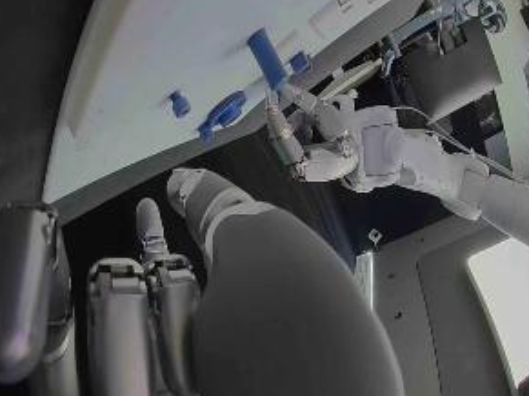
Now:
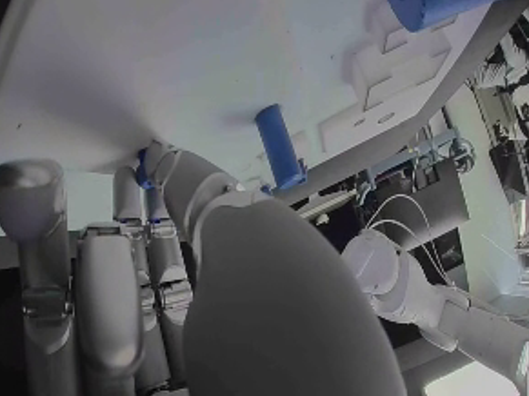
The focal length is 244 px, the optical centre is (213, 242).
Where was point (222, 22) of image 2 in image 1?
[206, 7]
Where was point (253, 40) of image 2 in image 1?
[230, 4]
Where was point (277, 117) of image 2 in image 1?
[263, 38]
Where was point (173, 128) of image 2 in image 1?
[189, 72]
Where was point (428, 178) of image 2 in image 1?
[455, 40]
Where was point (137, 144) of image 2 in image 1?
[167, 91]
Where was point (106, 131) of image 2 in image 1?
[147, 92]
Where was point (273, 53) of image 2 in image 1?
[247, 2]
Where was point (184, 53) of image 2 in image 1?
[187, 33]
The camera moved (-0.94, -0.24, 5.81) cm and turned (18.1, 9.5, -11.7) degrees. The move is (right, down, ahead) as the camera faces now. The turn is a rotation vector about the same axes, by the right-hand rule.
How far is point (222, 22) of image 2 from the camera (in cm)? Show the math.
Match in image 1: (206, 7)
Lens distortion: too large to triangulate
Depth by eye ≈ 6.7 cm
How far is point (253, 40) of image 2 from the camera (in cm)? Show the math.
Match in image 1: (230, 4)
Lens distortion: too large to triangulate
Depth by eye ≈ 8.0 cm
